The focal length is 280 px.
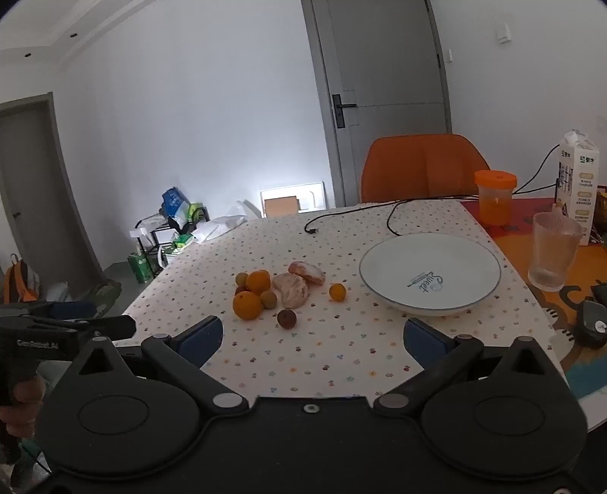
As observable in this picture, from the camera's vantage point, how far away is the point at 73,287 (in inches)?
77.10

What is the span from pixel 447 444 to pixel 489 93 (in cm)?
152.7

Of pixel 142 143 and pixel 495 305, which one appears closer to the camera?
pixel 495 305

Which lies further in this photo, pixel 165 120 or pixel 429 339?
pixel 165 120

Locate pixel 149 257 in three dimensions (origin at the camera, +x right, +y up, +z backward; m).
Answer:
(-1.346, -0.052, -2.069)

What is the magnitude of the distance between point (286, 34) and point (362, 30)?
0.50 metres

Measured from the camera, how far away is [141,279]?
2109mm

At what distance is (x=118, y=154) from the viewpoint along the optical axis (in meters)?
1.92

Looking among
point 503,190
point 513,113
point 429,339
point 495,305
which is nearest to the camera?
point 429,339

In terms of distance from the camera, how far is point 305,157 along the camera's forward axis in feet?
6.12

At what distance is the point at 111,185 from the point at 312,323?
2585 mm

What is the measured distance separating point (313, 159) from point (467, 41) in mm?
1275

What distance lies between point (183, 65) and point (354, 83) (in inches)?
49.51

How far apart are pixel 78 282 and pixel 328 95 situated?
2726 mm

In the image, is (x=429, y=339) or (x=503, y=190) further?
(x=503, y=190)

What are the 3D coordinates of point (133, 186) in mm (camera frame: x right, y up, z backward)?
(-1544, 562, -2051)

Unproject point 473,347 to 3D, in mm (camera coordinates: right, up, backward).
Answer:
(52, -31, -77)

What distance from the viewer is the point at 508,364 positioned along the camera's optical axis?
62 mm

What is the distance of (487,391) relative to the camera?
0.05 m

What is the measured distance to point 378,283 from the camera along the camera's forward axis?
38.7 centimetres

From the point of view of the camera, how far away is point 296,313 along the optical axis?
1.272ft

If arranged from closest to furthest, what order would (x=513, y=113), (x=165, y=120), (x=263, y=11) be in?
(x=513, y=113) < (x=263, y=11) < (x=165, y=120)

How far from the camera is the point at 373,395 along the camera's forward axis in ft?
0.81
